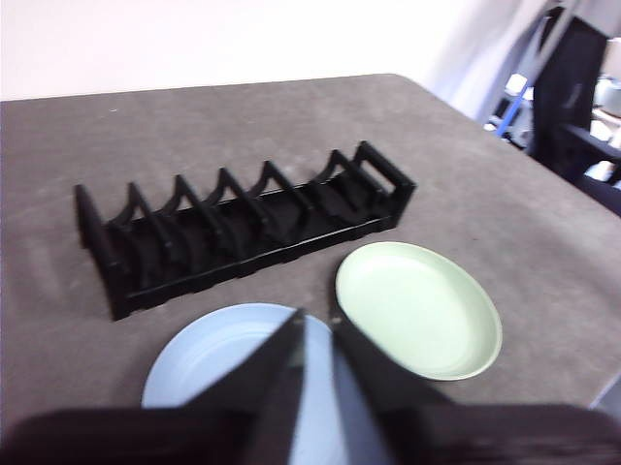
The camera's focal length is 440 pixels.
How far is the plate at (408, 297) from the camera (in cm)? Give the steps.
Real size ≈ 20.0 cm
Edges: (358, 249), (486, 368)
Apparent size = √((486 - 358)² + (368 - 249)²) = 175 px
Distance from the camera = focal length · real size / apparent size = 440 · 20.0 / 175 = 50.3 cm
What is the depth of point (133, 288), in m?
0.433
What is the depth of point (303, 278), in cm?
52.8
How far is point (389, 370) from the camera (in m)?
0.091
